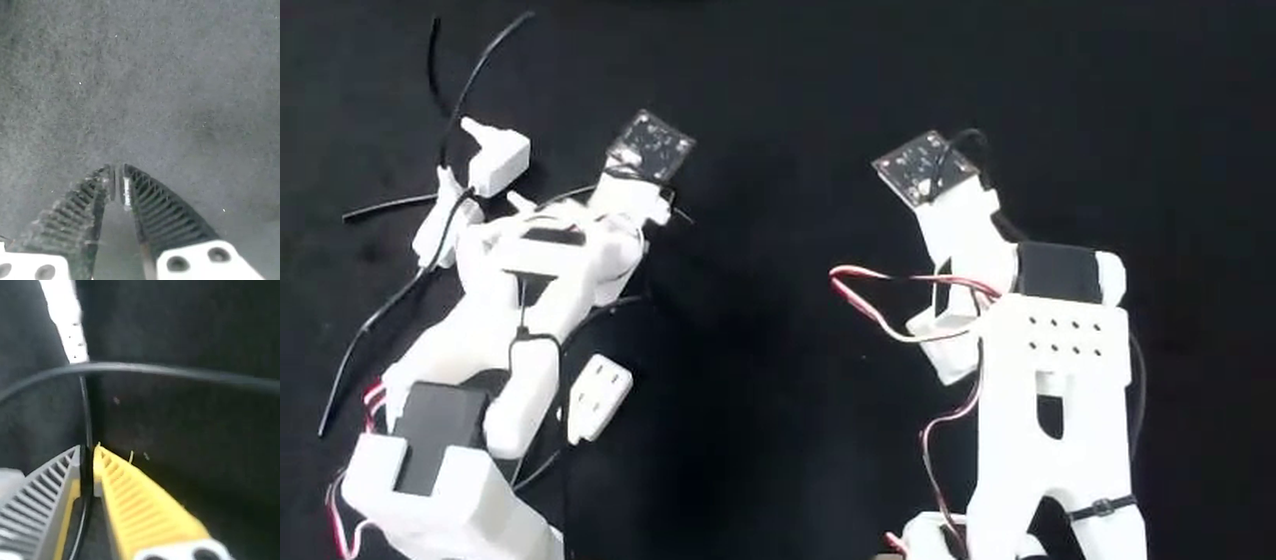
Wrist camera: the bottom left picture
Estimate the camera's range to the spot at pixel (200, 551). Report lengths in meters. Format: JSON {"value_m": 0.08}
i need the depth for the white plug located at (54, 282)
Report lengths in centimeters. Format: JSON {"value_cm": 10}
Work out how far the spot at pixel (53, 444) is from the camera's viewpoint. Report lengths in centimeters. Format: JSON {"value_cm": 12}
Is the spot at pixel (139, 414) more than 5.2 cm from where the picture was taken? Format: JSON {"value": true}
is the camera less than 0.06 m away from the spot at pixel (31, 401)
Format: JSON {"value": false}
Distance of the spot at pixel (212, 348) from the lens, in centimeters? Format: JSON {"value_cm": 12}
